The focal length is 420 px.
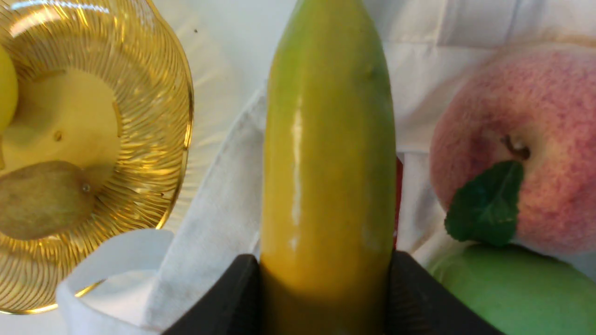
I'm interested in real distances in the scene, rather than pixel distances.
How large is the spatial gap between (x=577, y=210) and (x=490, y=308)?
0.04 metres

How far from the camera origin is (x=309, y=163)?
0.308 ft

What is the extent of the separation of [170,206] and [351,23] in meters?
0.23

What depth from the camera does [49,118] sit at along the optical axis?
0.31 m

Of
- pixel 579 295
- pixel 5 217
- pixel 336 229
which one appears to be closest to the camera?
pixel 336 229

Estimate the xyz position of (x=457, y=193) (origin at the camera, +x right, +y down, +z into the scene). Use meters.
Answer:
(0.054, 0.007, 0.151)

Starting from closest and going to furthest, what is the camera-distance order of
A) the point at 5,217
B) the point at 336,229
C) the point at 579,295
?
the point at 336,229 < the point at 579,295 < the point at 5,217

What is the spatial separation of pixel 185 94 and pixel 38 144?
118 millimetres

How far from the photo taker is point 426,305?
0.09m

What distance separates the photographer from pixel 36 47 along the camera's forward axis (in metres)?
0.31

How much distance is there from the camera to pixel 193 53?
30.9 cm

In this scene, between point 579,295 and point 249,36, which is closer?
point 579,295

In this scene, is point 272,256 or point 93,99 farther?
point 93,99

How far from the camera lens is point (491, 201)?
0.459ft

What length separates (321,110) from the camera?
0.308ft

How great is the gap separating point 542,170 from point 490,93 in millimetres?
31

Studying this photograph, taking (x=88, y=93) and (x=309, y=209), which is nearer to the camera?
(x=309, y=209)

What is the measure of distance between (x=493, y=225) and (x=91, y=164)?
26.9cm

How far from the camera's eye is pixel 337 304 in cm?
9.5

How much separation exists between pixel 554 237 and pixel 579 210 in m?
0.01

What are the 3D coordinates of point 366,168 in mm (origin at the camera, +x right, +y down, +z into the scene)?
(13, -1, 95)

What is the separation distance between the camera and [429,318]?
80 mm

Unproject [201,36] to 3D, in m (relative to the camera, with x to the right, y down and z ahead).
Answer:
(-0.077, -0.102, 0.312)
